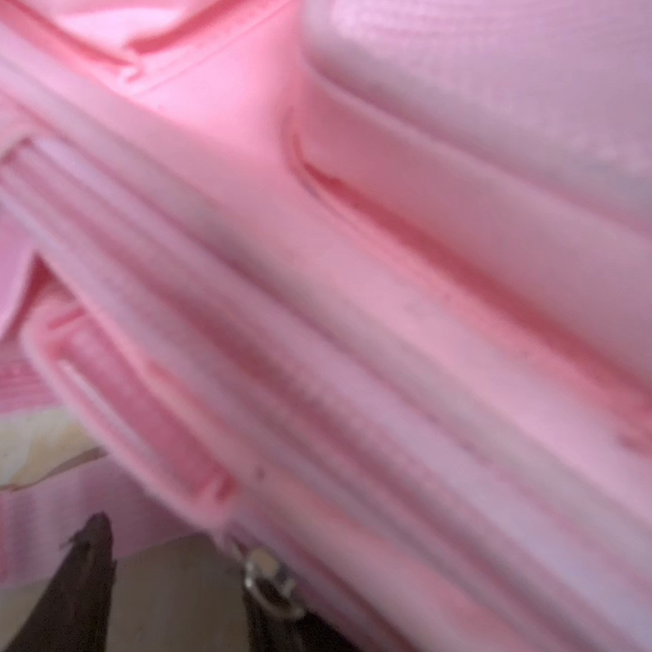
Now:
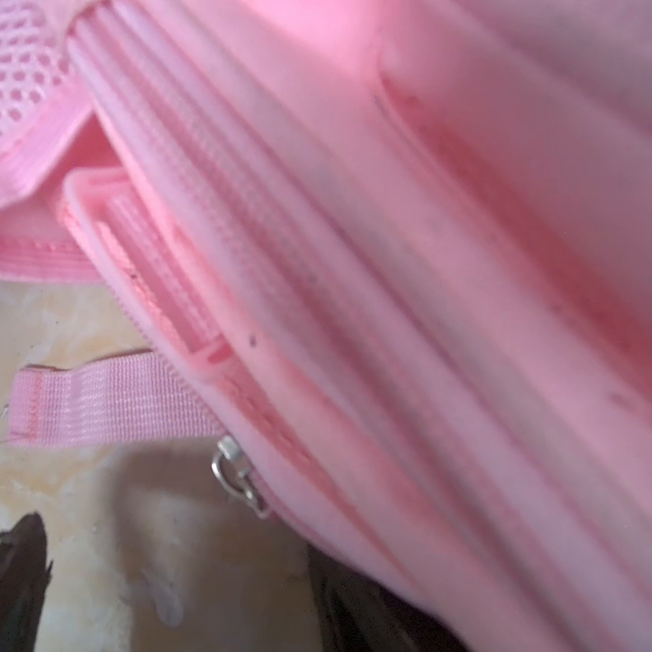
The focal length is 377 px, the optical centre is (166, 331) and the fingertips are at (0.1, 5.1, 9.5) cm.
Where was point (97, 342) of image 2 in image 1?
[69, 436]
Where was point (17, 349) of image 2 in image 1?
out of view
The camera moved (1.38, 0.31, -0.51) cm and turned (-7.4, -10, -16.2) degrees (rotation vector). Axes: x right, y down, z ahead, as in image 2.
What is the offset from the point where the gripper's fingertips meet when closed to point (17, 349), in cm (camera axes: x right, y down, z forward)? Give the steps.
In image 1: out of view, so can't triangulate
Depth: about 15.1 cm
Right of the camera = (x - centre x) * depth / focal length = (17 - 166) * 15.1 / 377 = -6.0 cm
Down from the camera = (y - centre y) * depth / focal length = (349 - 331) * 15.1 / 377 = 0.7 cm
Offset = (right, down, depth) - fingertips = (-6.0, 0.7, 15.1) - (0.1, 5.1, 9.5) = (-6.1, -4.4, 5.6) cm
Is that point where the fingertips would close? no
